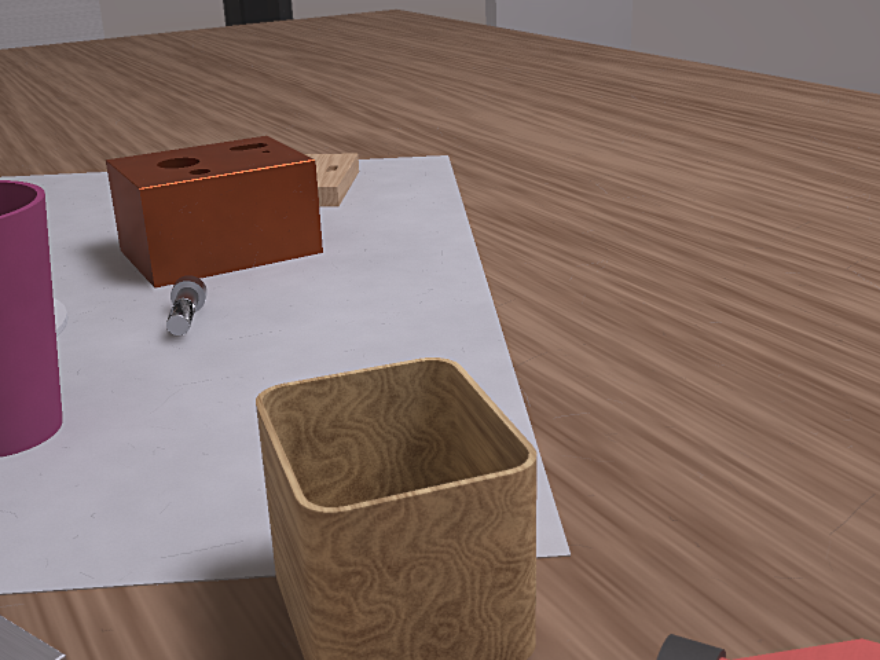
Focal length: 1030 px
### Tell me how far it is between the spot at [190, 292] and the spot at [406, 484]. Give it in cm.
23.8

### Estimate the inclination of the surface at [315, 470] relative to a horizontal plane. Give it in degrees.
90

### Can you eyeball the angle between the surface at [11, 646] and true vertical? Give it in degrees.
90

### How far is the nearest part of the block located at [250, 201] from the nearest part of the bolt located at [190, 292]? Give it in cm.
3.6

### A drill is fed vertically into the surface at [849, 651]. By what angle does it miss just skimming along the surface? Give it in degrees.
60

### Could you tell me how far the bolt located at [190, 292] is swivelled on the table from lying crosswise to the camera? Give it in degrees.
85

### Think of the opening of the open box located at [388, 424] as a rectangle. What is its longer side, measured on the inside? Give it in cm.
7.4

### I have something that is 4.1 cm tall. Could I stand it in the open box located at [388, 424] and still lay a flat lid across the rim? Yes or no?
Yes

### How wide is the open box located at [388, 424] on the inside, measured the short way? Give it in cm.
6.4

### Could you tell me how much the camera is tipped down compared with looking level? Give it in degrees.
24

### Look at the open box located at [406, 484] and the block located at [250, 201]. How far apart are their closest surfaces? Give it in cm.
28.6

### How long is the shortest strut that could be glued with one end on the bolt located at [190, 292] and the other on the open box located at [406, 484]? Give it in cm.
19.9

